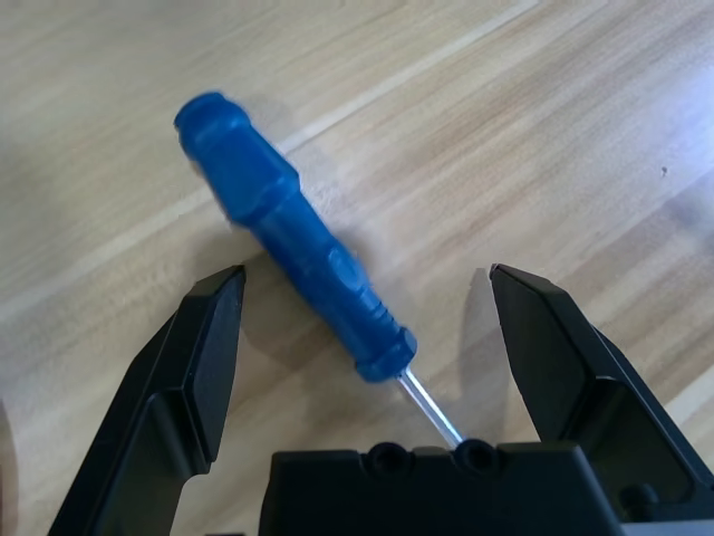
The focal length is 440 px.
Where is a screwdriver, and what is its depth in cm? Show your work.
Location: (291, 240)
Edge pixels: (298, 291), (352, 253)
Span in the image = √((352 - 298)² + (291 - 253)²) = 66 px
Actual span ≈ 1.8 cm
Distance = focal length × actual span / span in the image = 440 × 1.8 / 66 = 12.0 cm
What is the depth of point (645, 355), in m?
0.141
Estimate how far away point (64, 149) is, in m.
0.129
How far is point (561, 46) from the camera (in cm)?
14.5
